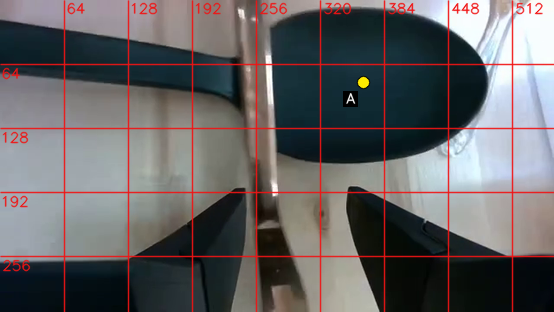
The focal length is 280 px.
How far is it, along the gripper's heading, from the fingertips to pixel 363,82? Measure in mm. 26
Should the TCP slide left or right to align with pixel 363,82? right
